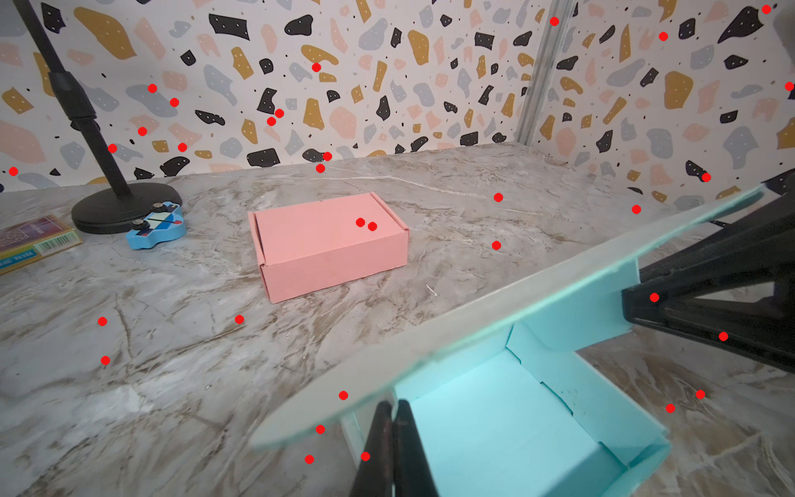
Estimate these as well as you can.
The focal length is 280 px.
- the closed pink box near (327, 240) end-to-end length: 15 centimeters.
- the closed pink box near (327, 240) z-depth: 28 centimeters.
